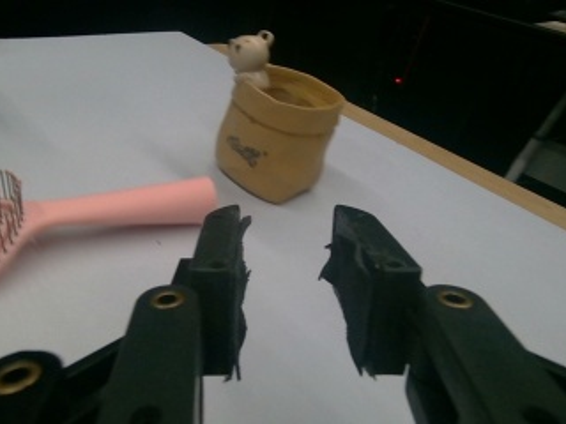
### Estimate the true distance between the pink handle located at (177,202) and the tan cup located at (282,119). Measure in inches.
approximately 3.3 inches

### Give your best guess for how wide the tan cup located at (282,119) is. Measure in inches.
approximately 2.9 inches

